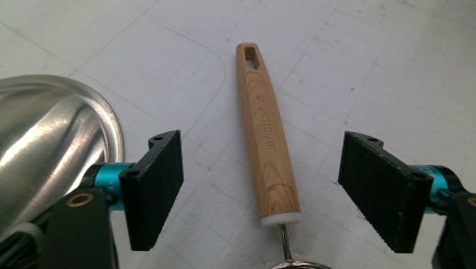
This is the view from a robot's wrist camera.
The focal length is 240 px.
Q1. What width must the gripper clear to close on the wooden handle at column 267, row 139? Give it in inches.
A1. The wooden handle at column 267, row 139: about 0.8 inches.

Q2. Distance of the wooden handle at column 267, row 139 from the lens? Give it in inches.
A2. The camera is 5.2 inches from the wooden handle at column 267, row 139.

